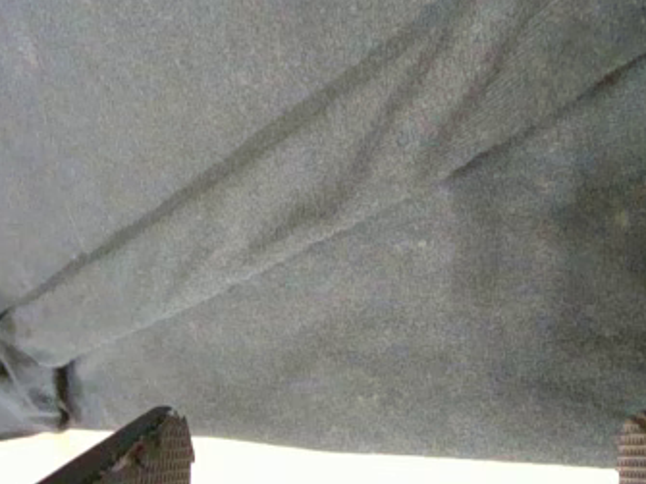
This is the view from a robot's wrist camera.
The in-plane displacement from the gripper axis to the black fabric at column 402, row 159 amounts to 0.1 cm to the left and 2.0 cm up.
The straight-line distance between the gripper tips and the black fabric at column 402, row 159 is 7.4 cm.
